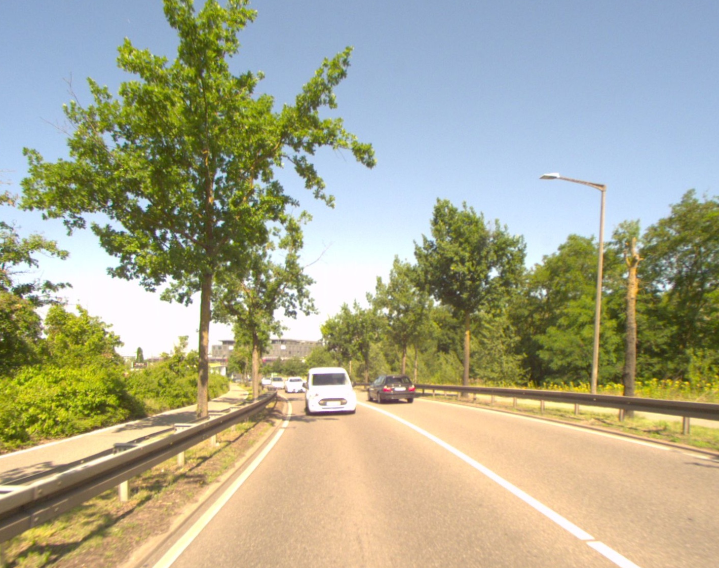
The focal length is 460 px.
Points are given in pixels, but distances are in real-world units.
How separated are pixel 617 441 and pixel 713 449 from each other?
179 centimetres

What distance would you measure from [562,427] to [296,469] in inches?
300

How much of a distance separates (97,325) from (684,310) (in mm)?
28813

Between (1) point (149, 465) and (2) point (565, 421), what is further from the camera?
(2) point (565, 421)

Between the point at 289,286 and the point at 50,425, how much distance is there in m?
14.8

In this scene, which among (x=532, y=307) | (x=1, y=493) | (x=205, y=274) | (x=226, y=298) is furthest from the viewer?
(x=532, y=307)

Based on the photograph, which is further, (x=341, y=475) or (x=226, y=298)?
(x=226, y=298)

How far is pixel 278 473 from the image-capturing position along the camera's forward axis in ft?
24.0

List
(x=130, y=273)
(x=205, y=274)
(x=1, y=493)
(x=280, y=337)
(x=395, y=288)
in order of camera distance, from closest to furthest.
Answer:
(x=1, y=493)
(x=205, y=274)
(x=130, y=273)
(x=280, y=337)
(x=395, y=288)

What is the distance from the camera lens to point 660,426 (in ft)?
35.5

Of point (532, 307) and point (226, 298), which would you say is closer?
point (226, 298)

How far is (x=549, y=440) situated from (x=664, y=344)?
20556 millimetres

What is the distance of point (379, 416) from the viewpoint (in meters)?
16.3

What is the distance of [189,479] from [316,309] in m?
18.4

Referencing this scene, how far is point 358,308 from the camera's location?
4716 cm

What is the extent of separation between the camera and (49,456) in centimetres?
849

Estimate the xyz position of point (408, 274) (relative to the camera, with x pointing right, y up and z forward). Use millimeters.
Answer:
(2394, 371, 22839)

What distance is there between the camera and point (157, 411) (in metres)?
15.6

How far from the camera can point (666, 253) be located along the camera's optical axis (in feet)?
96.8

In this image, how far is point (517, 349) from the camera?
4054cm

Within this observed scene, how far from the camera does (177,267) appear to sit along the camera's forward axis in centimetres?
942

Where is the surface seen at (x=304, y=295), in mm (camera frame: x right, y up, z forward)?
(-2699, -637, 23472)

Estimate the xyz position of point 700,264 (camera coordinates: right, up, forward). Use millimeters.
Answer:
(19020, 979, 26377)
